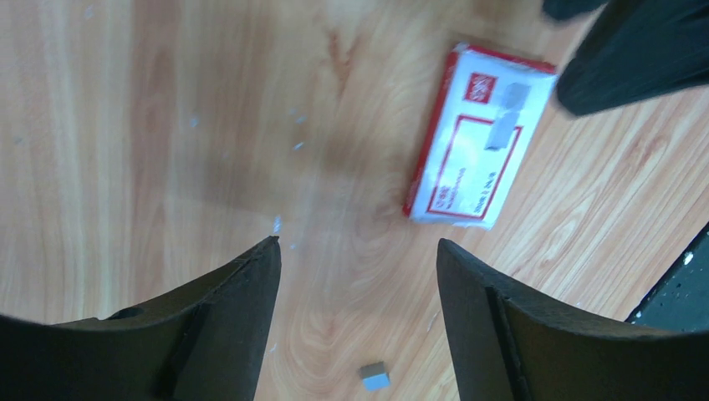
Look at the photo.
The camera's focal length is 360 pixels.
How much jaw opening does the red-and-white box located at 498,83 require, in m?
0.04 m
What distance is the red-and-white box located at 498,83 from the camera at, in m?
0.13 m
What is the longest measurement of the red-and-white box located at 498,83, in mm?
69 mm
